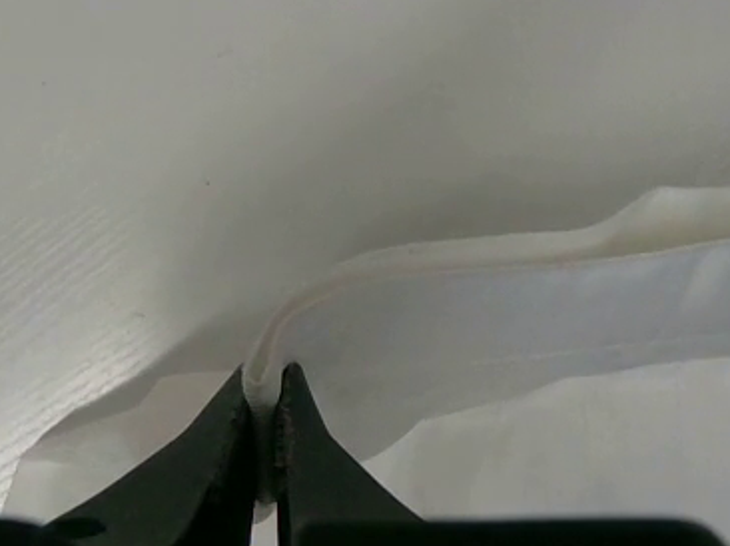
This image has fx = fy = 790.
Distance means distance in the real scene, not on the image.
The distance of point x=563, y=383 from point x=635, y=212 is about 8.6 cm.
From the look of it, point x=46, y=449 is 32.7 cm from the camera.
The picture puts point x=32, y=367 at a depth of 32.6 cm.
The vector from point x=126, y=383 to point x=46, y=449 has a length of 4.4 cm.
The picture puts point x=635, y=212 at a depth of 37.4 cm.
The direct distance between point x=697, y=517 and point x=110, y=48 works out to 34.3 cm.
